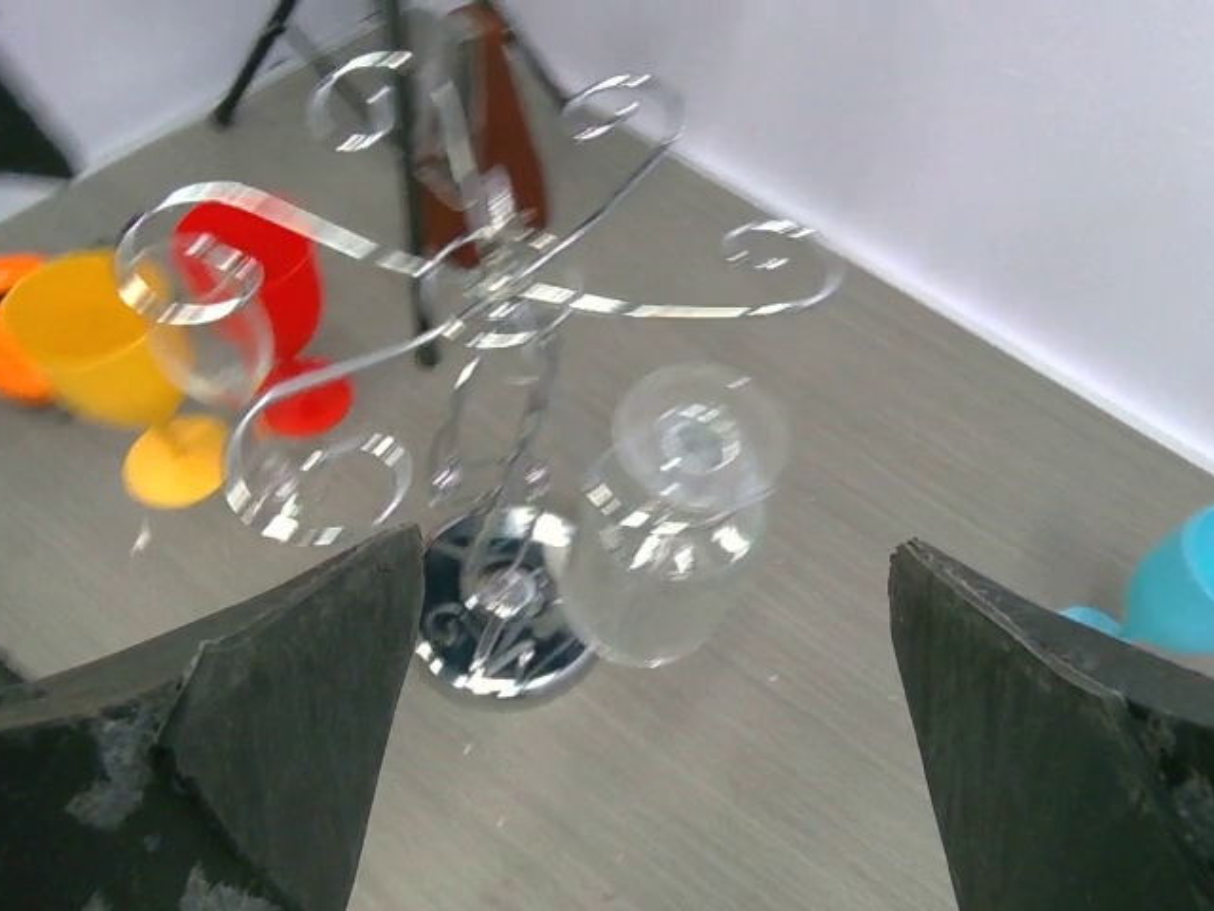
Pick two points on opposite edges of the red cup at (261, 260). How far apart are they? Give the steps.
Physical size ~ 9.7 cm
Edge pixels: (217, 203), (315, 329)
Apparent size = sqrt((315 - 217)**2 + (329 - 203)**2) = 160 px
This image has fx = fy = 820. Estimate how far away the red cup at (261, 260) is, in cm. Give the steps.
Depth = focal length * physical size / apparent size = 820 * 9.7 / 160 = 49.7 cm
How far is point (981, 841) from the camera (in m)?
0.106
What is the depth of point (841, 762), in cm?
55.7
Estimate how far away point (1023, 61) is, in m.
0.632
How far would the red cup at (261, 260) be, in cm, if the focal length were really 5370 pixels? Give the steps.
Depth = focal length * physical size / apparent size = 5370 * 9.7 / 160 = 325.6 cm
